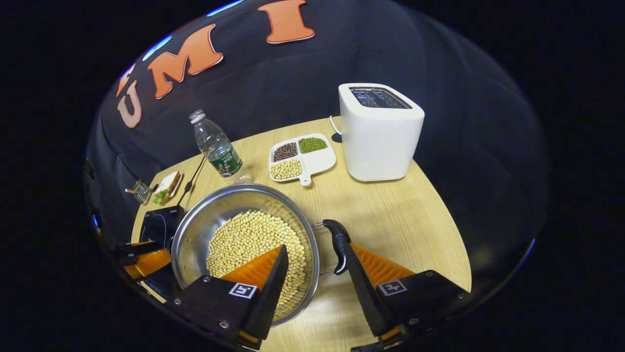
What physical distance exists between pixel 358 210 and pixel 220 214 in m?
0.222

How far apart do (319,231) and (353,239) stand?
49 mm

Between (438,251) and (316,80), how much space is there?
56.9 cm

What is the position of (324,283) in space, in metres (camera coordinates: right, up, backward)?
(0.019, -0.126, -0.164)

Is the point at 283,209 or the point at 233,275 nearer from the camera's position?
the point at 233,275

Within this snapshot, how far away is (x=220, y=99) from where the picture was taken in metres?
0.397

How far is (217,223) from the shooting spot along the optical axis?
24.2cm

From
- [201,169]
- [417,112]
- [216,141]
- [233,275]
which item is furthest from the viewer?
[201,169]

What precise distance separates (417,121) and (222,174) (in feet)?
1.076

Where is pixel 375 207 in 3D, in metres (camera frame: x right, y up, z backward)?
(0.095, -0.026, -0.216)

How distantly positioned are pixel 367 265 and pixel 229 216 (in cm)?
23.3

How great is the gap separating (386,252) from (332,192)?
131mm

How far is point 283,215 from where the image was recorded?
21.7 cm

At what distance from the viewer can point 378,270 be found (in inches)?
3.43

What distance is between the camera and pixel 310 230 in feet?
0.514

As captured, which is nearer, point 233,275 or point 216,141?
point 233,275

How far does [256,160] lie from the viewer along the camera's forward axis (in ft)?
1.223

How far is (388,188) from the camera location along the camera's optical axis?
0.763 ft

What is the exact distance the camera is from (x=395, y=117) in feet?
0.516

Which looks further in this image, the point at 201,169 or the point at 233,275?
the point at 201,169

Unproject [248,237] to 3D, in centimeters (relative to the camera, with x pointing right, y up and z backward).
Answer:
(-9.1, -7.9, -22.0)

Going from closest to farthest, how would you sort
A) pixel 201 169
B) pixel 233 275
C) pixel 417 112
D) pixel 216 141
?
pixel 233 275 < pixel 417 112 < pixel 216 141 < pixel 201 169

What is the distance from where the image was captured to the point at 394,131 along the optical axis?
0.173 m
